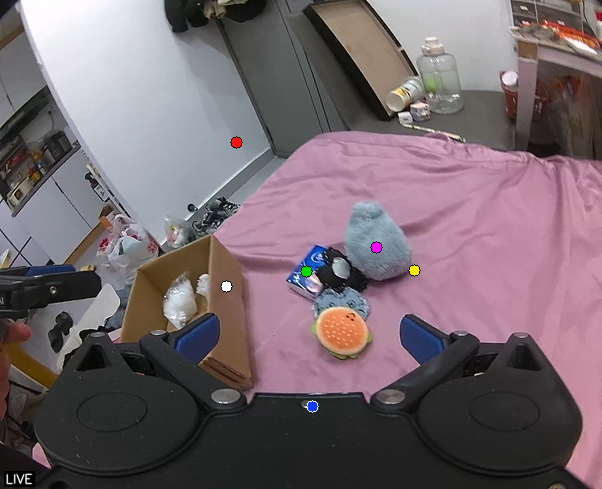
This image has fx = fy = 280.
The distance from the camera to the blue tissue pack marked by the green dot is 0.382 m.
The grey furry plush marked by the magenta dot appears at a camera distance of 0.316 m.
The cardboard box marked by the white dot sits 0.356 m from the camera.
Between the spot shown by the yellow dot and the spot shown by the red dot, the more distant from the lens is the spot shown by the red dot.
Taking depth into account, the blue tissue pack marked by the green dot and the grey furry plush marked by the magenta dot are 0.108 m apart.
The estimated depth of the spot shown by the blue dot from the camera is 0.055 m.
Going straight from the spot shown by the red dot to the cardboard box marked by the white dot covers 1.418 m.
